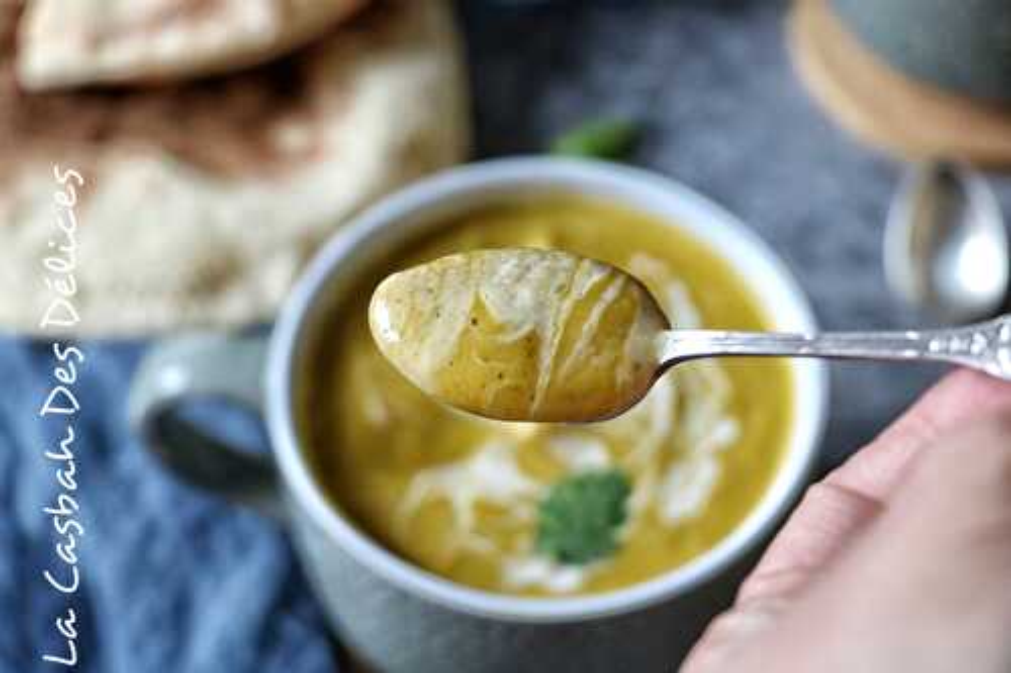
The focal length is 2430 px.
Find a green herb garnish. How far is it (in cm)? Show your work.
Position in the image: (583, 516)
Opposite edges: (548, 554), (621, 471)
Span in pixels = sqrt((621 - 548)**2 + (554 - 471)**2) = 111 px
Actual span ~ 2.2 cm
Depth = focal length * actual span / span in pixels = 2430 * 2.2 / 111 = 48.2 cm
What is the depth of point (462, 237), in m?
0.522
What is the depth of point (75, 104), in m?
0.586
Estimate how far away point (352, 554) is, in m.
0.476
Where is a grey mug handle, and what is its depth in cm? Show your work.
Position in the image: (189, 441)
Opposite edges: (172, 338), (261, 512)
Span in pixels = sqrt((261 - 172)**2 + (512 - 338)**2) = 195 px
Actual span ~ 4.0 cm
Depth = focal length * actual span / span in pixels = 2430 * 4.0 / 195 = 49.8 cm
